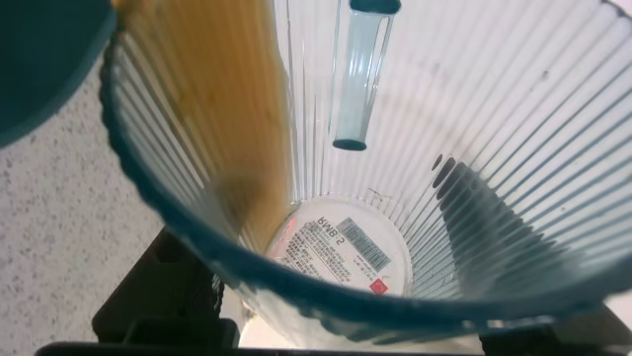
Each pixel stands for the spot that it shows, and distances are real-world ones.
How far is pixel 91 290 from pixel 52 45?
259 millimetres

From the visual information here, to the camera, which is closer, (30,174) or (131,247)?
(30,174)

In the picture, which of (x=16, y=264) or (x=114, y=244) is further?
(x=114, y=244)

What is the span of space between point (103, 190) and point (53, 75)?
176 mm

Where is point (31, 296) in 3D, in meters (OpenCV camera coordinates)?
(-0.206, 0.083, 0.231)

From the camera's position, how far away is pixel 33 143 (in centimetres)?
19.0

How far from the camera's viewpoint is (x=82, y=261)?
26.8 cm

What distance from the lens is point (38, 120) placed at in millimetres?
105

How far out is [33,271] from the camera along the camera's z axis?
8.86 inches

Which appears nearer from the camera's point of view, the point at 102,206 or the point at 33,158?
the point at 33,158

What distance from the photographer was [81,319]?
0.969 feet

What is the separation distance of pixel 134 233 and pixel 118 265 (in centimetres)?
3.4

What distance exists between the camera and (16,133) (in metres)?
0.100

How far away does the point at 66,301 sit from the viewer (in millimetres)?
268

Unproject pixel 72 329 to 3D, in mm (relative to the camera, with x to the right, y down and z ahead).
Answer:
(-220, 135, 289)

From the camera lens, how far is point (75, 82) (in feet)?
0.368
